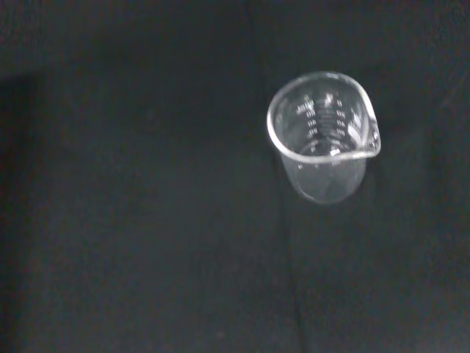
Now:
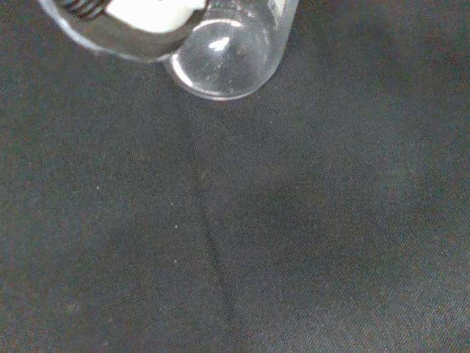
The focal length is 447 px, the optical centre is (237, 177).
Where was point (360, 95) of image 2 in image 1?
[403, 220]
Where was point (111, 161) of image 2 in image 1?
[243, 251]
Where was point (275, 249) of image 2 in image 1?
[335, 318]
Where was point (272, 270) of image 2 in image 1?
[331, 330]
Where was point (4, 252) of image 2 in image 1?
[186, 299]
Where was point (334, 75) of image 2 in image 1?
[386, 203]
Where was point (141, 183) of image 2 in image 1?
[259, 266]
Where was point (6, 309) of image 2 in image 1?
[186, 331]
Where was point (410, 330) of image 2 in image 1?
out of view
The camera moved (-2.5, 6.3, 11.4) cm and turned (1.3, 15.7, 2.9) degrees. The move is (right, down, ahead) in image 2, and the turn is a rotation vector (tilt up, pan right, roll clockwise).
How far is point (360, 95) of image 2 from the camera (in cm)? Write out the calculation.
In image 1: (403, 220)
Lens distortion: small
Corrected for the turn = (403, 220) rotated by (-1.3, -15.7, -2.9) degrees = (276, 222)
Disparity in y = 222 − 95 = 127 px
Pixels from centre = 222 − 177 = 45 px
Depth = (focal length × move down − pixels from centre × move ahead) / disparity = (447 × 6.3 − 45 × 11.4) / 127 = (2816.1 − 513) / 127 = 2303.1 / 127 = 18.1 cm
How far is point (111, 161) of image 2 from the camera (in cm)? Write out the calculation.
In image 1: (243, 251)
Lens distortion: small
Corrected for the turn = (243, 251) rotated by (-1.3, -15.7, -2.9) degrees = (122, 267)
Disparity in y = 267 − 161 = 106 px
Pixels from centre = 267 − 177 = 90 px
Depth = (focal length × move down − pixels from centre × move ahead) / disparity = (447 × 6.3 − 90 × 11.4) / 106 = (2816.1 − 1026) / 106 = 1790.1 / 106 = 16.9 cm
